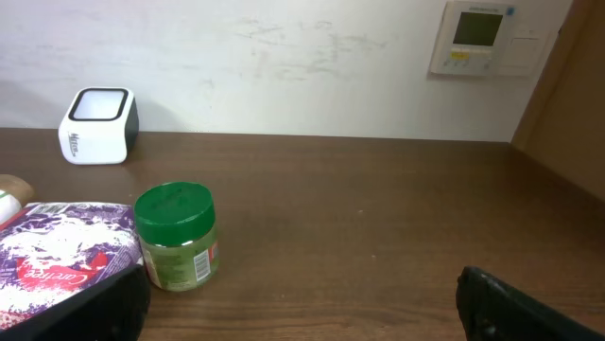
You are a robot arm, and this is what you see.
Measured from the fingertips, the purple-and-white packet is 24.5 cm away.
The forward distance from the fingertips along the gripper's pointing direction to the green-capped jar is 14.2 cm.
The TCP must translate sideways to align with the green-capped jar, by 10.4 cm to the left.
